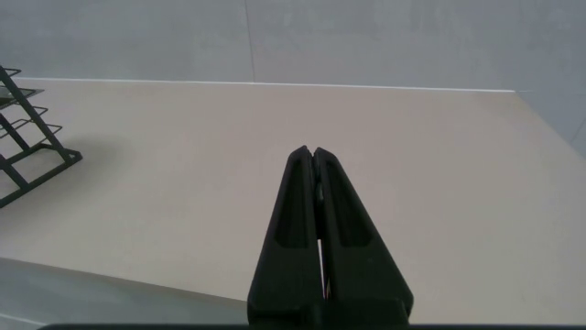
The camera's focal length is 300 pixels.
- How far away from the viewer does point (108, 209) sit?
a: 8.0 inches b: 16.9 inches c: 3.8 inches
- b
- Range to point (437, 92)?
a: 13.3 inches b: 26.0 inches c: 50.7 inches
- b
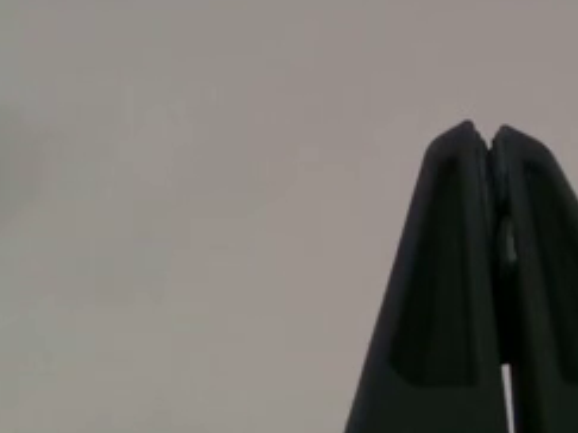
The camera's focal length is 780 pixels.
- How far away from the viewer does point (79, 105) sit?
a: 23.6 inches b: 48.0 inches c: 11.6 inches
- a
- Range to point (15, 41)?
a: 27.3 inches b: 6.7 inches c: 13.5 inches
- a
